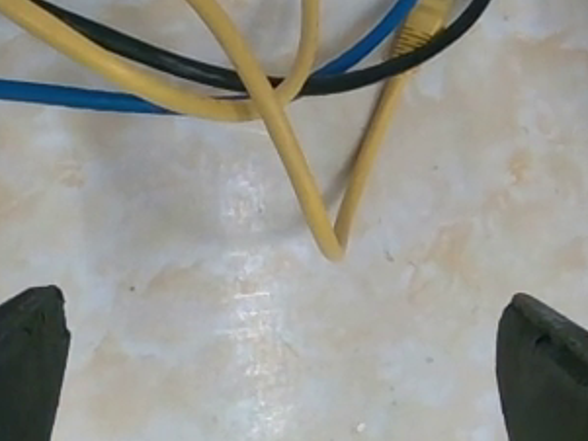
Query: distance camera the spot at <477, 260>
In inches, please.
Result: about 13.7 inches
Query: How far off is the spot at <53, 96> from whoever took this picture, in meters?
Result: about 0.260 meters
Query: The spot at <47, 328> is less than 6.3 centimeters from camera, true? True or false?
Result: false
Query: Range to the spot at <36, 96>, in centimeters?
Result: about 25.7 centimeters
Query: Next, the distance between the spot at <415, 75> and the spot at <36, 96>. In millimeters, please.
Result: about 148 millimeters
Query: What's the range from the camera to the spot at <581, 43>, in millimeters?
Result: about 367 millimeters
